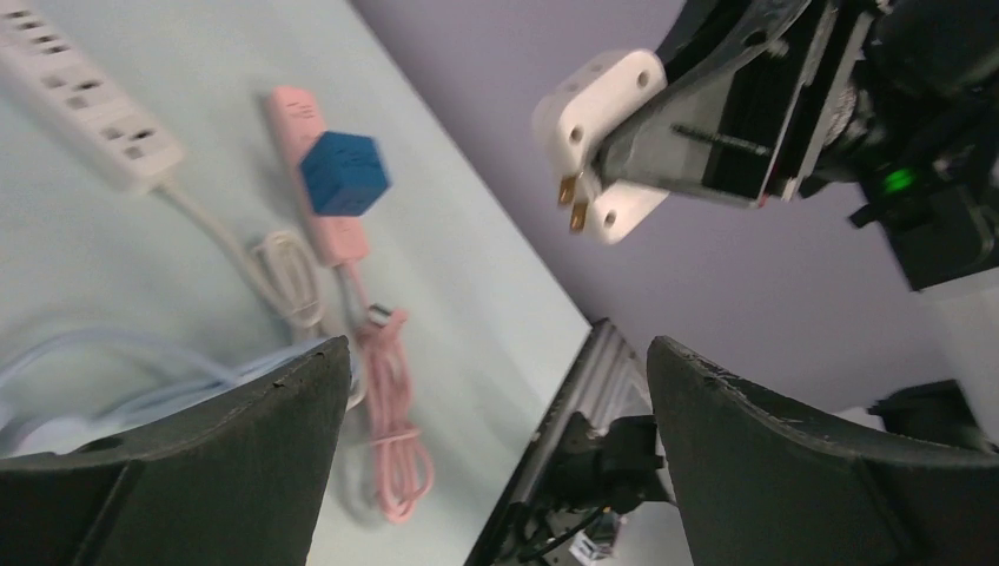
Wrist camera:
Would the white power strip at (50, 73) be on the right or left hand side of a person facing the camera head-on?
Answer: right
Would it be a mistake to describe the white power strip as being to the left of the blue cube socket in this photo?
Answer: no
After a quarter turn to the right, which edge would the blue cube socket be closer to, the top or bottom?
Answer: top
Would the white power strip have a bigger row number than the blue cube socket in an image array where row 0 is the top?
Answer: no
